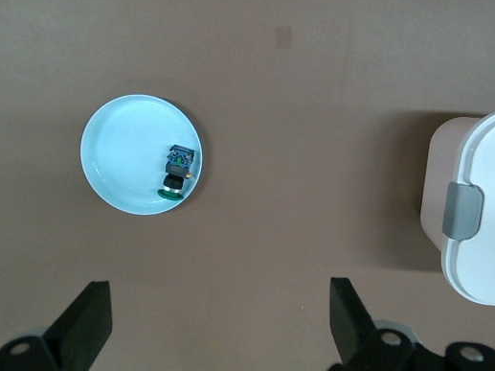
Does reaching the light blue plate at x=129, y=136 mean moving the hand left or right?
=> Left.
Would the jaws have to travel up or down in the wrist-cam image to be aimed directly at the light blue plate at x=129, y=136?
=> Up.
If the hand keeps moving straight where it points, how far until the fingertips are level with the light blue plate at x=129, y=136?
=> 0.408 meters.
